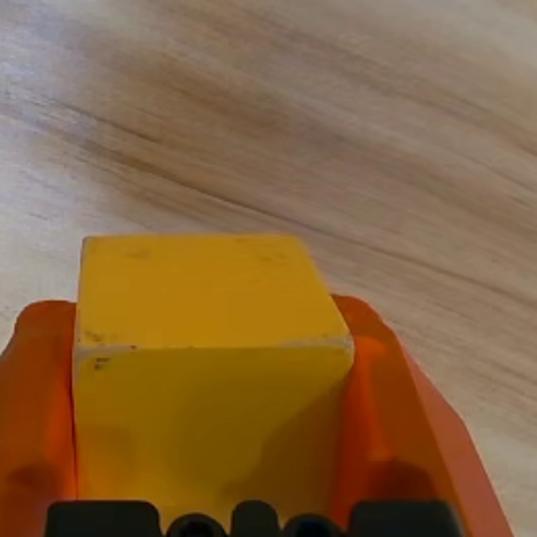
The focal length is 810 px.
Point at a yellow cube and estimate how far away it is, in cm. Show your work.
Pixel: (215, 346)
Edge pixels: (74, 382), (344, 378)
Apparent span = sqrt((344 - 74)^2 + (382 - 378)^2) = 270 px
True span ≈ 4.0 cm
Depth = focal length * true span / apparent span = 810 * 4.0 / 270 = 12.0 cm
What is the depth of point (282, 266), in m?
0.137
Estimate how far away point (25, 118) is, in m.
0.193
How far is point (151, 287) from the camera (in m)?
0.131
